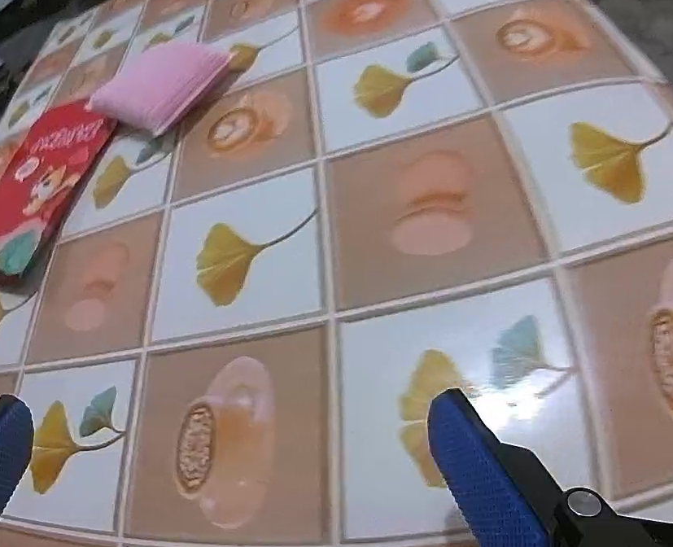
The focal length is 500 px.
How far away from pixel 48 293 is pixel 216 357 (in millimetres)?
154

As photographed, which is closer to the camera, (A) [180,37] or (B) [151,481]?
(B) [151,481]

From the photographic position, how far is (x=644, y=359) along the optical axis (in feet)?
0.565

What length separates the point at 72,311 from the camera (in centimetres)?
28.6

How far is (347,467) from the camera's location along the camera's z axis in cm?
19.0

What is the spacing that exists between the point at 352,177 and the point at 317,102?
0.076 m

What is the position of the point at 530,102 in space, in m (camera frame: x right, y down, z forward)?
(0.112, -0.092, 0.255)

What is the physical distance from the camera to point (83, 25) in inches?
23.34

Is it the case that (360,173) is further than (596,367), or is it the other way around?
(360,173)

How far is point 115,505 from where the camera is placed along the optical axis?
20.7 cm

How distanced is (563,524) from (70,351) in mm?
279

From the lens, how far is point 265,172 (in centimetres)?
29.4

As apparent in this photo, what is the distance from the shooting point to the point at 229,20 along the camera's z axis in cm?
42.2

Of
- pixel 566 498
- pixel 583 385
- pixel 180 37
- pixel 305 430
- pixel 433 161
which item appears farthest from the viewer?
pixel 180 37

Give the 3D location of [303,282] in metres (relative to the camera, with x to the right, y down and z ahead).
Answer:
(-0.016, 0.004, 0.244)

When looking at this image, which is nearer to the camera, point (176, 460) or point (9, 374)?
point (176, 460)

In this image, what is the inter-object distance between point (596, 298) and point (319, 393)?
12.5cm

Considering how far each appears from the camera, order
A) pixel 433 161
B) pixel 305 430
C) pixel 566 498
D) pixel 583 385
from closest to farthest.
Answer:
pixel 566 498 < pixel 583 385 < pixel 305 430 < pixel 433 161

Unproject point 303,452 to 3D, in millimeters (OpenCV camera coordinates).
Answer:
(-12, 74, 198)

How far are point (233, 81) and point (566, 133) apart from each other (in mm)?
246

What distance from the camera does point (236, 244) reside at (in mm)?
270

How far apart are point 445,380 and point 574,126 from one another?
0.149m

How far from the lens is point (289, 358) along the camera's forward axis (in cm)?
22.4
